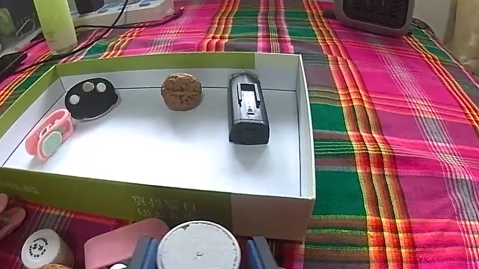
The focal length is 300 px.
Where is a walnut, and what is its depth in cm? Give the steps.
Location: (181, 92)
Opposite edges: (160, 92), (202, 92)
Apparent size = 202 - 160 = 42 px
True size ≈ 3.2 cm
Depth = focal length · true size / apparent size = 300 · 3.2 / 42 = 22.9 cm
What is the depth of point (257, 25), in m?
0.367
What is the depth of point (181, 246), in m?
0.112
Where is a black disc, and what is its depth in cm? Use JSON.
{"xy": [90, 98], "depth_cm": 24.4}
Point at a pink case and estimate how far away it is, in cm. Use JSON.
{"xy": [49, 140], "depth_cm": 21.5}
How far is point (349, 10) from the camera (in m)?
0.324
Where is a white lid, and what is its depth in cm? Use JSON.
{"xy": [198, 261], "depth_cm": 10.6}
